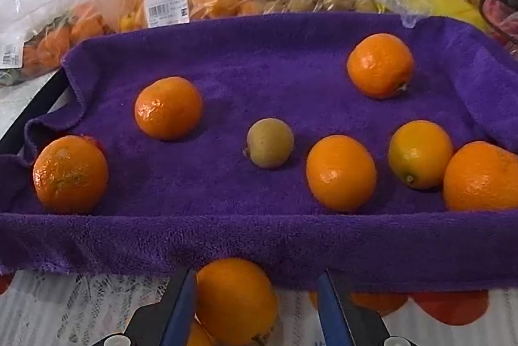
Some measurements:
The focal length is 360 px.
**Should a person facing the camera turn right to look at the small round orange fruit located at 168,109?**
yes

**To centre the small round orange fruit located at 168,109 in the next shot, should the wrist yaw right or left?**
left

